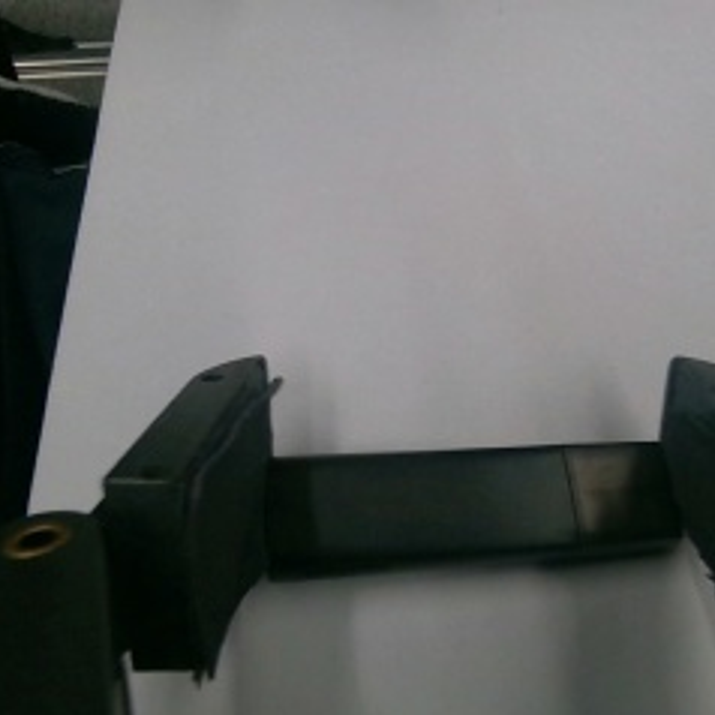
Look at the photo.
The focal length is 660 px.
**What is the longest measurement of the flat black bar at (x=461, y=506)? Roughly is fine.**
About 54mm, I think.

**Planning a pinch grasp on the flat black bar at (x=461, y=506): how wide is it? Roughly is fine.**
15mm wide.

